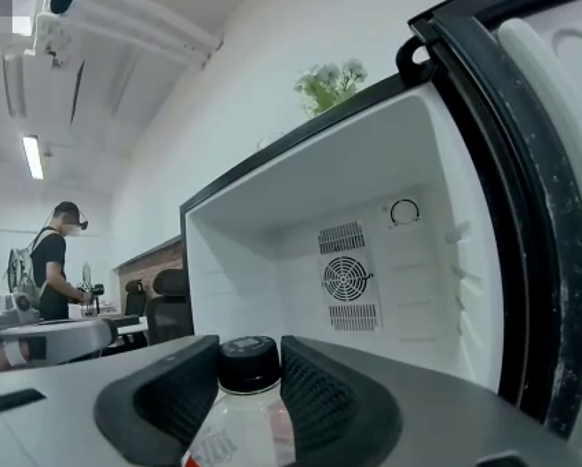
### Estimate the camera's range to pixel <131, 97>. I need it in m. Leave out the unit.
1.710

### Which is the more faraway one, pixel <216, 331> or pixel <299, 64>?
pixel <299, 64>

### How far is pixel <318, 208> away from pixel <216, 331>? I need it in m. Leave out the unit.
0.288

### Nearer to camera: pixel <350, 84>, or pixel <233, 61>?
pixel <350, 84>

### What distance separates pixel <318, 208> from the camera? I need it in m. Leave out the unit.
0.373

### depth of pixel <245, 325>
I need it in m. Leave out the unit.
0.390

